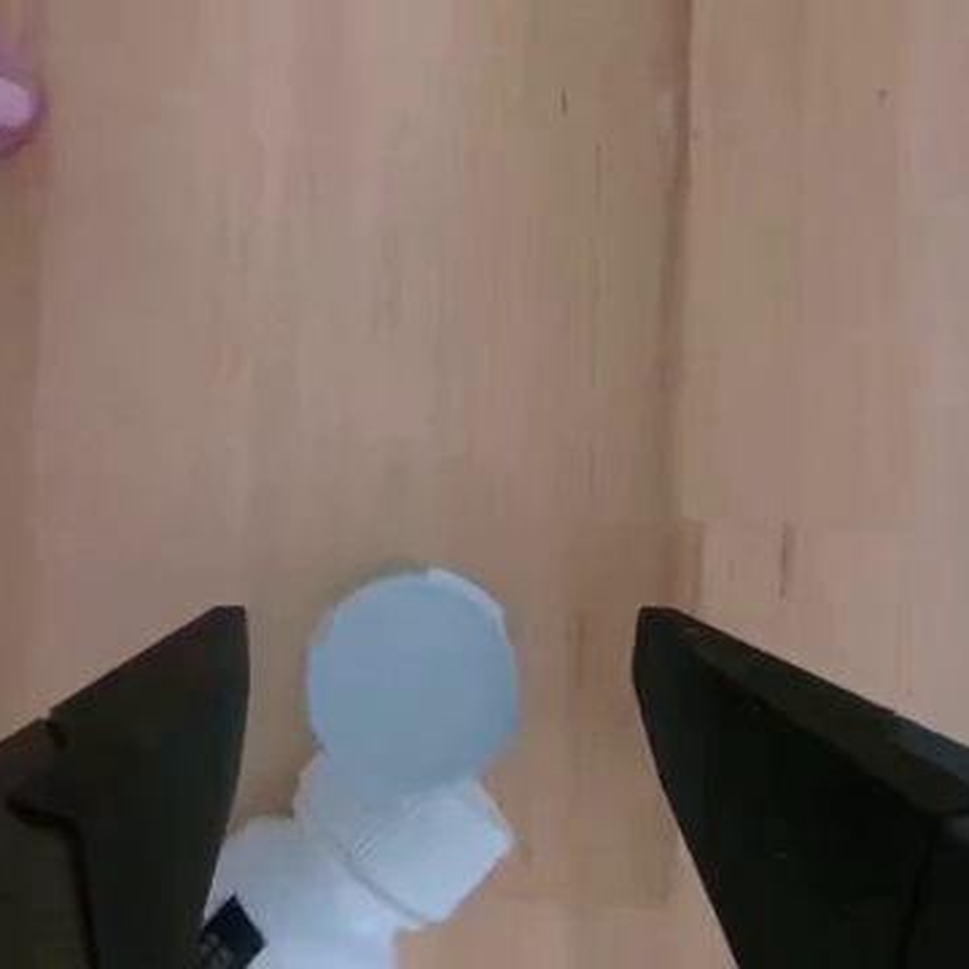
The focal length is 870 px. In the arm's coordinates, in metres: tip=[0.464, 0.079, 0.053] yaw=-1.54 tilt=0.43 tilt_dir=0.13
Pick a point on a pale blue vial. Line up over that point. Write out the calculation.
Pale blue vial: pixel (410, 676)
Where the gripper would land: (451, 641)
Gap right in the image: about -0.005 m
Gap up in the image: about -0.004 m
Image right, in the arm's axes = (cos(yaw), sin(yaw)) = (cos(-1.54), sin(-1.54)) = (0.031, -1.000)
Image up, in the arm's axes = (-sin(yaw), cos(yaw)) = (1.000, 0.031)
Move = gap right * image right + gap up * image up = -0.005 * (0.031, -1.000) + (-0.004) * (1.000, 0.031) = (-0.004, 0.005) m
Goal = tip + move = (0.464, 0.079) + (-0.004, 0.005) = (0.460, 0.084) m
Distance to move = sqrt((-0.004)^2 + 0.005^2) = 0.006 m
Lined up before the move (within 0.02 m)? 0.006 < 0.02, so yes
